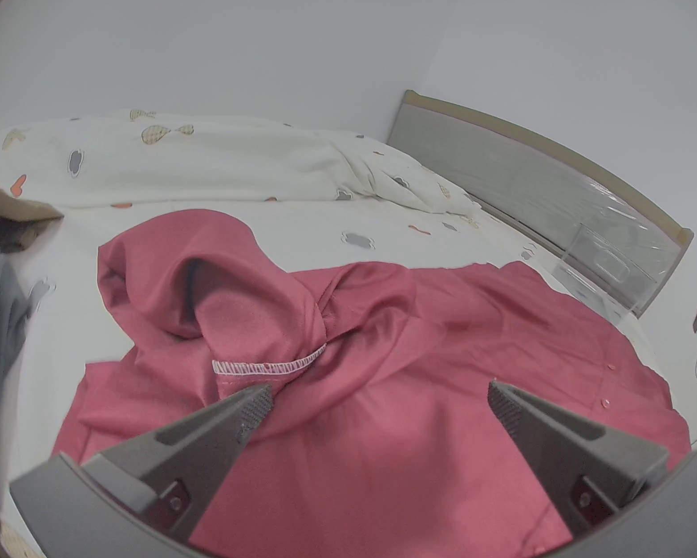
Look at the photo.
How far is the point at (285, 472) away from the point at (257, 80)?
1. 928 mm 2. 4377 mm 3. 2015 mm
1
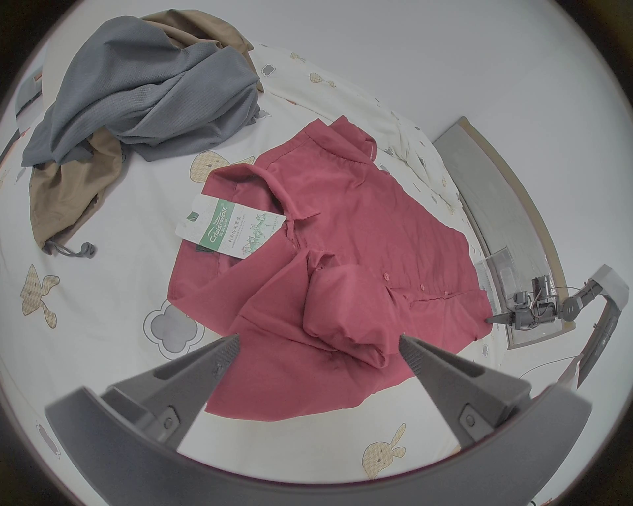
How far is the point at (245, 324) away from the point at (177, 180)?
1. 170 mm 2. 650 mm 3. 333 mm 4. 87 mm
1
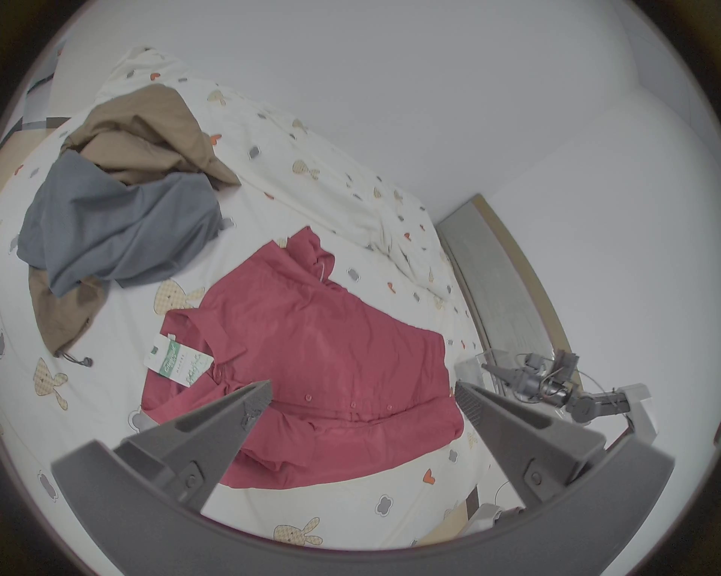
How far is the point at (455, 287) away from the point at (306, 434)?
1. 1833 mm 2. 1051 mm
2
